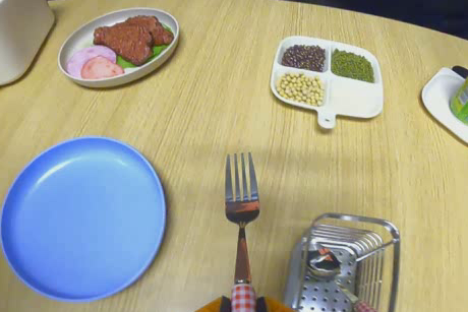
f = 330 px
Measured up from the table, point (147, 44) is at 26mm.
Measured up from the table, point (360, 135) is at 0mm.
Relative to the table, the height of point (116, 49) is 20mm.
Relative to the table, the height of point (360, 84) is 18mm.
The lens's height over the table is 323mm.
